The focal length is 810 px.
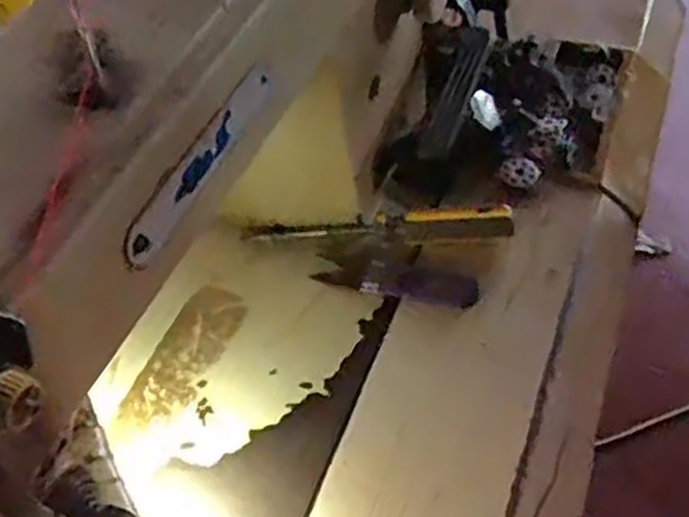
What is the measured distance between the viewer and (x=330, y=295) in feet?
1.614

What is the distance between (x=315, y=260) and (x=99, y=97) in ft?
0.795

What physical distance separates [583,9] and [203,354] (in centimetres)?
46.5

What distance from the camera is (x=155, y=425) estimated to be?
44.9 centimetres

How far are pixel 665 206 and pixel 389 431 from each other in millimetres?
1179

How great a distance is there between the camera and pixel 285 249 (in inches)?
20.16

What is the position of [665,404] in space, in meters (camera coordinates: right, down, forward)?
(0.557, 0.253, 1.385)

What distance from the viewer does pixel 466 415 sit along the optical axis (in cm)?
44.4

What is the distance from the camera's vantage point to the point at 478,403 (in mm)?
448

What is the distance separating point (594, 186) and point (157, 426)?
0.313 m

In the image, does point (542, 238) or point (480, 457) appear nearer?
point (480, 457)

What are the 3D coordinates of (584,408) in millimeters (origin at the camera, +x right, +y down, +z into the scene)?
(129, 81, 431)

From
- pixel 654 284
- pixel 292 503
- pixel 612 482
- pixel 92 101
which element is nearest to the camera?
pixel 92 101

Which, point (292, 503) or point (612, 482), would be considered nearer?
point (292, 503)

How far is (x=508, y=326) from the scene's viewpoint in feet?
1.542

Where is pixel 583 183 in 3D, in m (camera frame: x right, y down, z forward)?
(0.159, -0.050, 0.529)

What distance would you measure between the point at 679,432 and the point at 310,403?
0.981m

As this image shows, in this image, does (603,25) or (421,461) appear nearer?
(421,461)

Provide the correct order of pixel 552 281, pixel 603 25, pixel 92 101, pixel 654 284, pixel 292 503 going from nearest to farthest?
pixel 92 101 → pixel 292 503 → pixel 552 281 → pixel 603 25 → pixel 654 284

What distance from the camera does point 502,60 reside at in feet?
1.913

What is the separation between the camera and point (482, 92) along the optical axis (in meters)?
0.556

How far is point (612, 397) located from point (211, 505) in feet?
3.624

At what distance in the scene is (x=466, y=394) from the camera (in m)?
0.451
